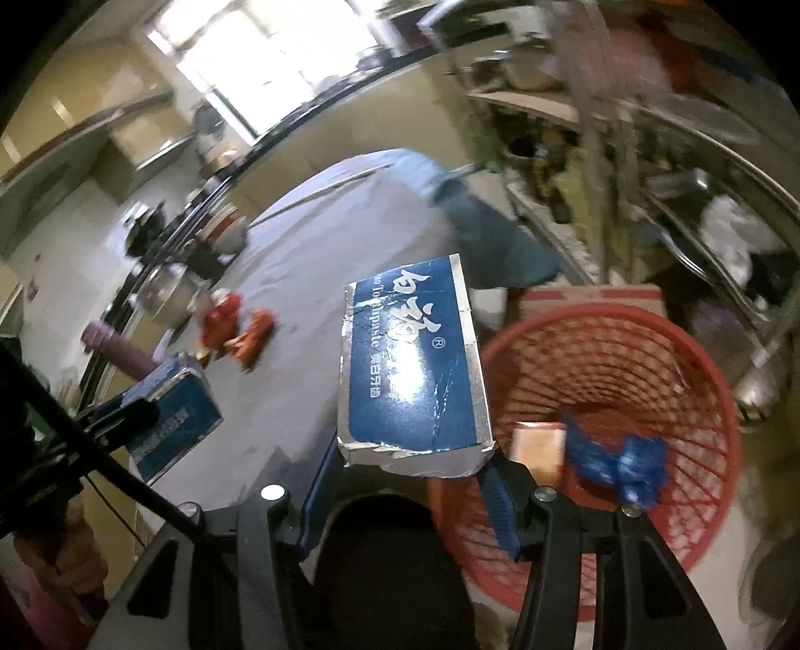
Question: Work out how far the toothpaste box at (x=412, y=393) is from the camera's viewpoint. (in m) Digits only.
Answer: 0.104

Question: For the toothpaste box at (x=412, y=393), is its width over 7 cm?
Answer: No

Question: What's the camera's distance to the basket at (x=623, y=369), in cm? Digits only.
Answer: 23.7

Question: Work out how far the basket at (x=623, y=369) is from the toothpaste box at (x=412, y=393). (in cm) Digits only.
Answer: 24.4

